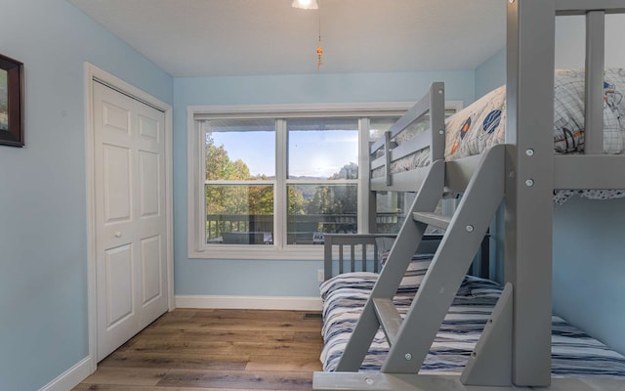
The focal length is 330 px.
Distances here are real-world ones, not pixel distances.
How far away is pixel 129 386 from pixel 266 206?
6.10 feet

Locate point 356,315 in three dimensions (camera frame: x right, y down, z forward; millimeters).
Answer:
(233, 629, 1750)

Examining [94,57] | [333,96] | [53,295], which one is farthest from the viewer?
[333,96]

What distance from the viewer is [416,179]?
1680mm

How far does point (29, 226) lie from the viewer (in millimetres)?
1743

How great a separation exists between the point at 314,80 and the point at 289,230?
150 centimetres

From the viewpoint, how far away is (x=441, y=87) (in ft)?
4.73

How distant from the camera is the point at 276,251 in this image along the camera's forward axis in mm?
3342

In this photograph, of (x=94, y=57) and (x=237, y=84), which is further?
(x=237, y=84)

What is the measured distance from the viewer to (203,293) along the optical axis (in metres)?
3.36

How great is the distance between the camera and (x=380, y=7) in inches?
81.5

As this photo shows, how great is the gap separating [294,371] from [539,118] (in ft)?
6.79

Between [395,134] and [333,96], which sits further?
[333,96]

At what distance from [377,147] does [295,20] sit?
1.19 metres

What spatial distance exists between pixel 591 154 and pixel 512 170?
0.64ft

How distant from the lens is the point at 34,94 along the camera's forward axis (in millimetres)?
1782

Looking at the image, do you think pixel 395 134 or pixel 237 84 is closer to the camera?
pixel 395 134

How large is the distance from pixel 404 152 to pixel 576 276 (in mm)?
1150

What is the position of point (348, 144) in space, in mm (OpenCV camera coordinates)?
(361, -519, 3371)

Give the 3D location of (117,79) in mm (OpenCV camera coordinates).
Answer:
(-1433, -851, 2449)

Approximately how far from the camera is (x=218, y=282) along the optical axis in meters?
3.35

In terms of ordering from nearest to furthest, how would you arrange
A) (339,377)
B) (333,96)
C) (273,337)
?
1. (339,377)
2. (273,337)
3. (333,96)

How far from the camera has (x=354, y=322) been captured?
1.67 metres
